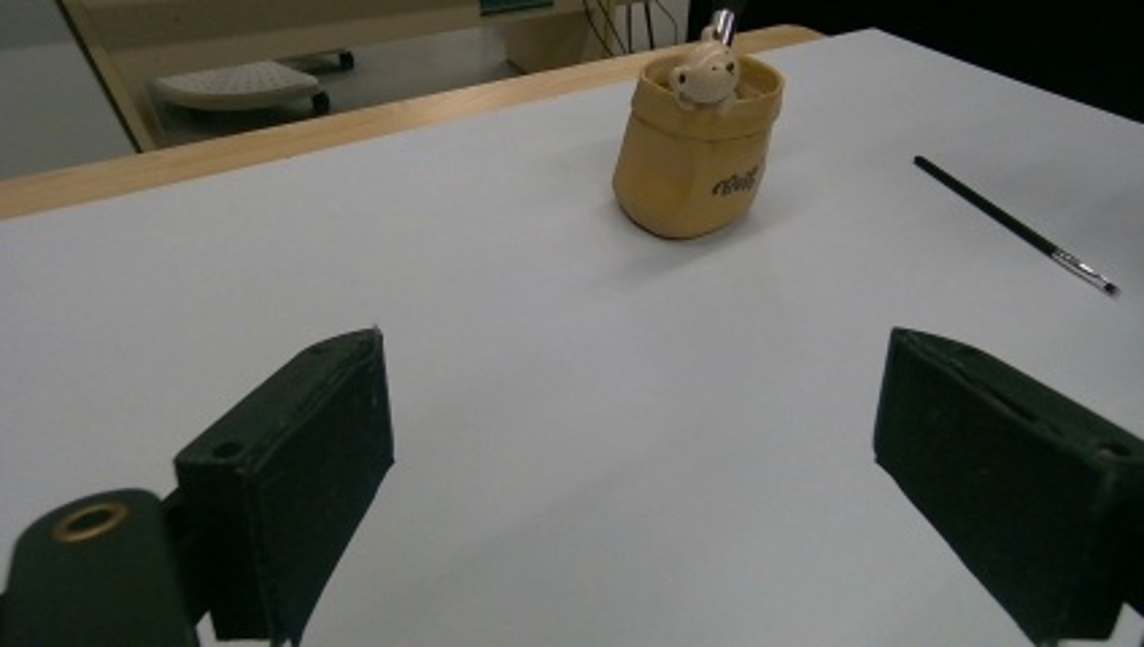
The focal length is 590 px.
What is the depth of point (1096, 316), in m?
0.293
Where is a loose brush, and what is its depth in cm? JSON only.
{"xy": [1013, 227], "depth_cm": 34.6}
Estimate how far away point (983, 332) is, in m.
0.281
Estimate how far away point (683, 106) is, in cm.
27.5
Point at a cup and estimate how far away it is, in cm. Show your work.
Pixel: (697, 149)
Endpoints: (632, 106), (768, 142)
Size in pixels = √((768 − 632)² + (142 − 106)²) = 141 px
Real size ≈ 7.3 cm
Depth = focal length × real size ÷ size in pixels = 590 × 7.3 ÷ 141 = 30.5 cm
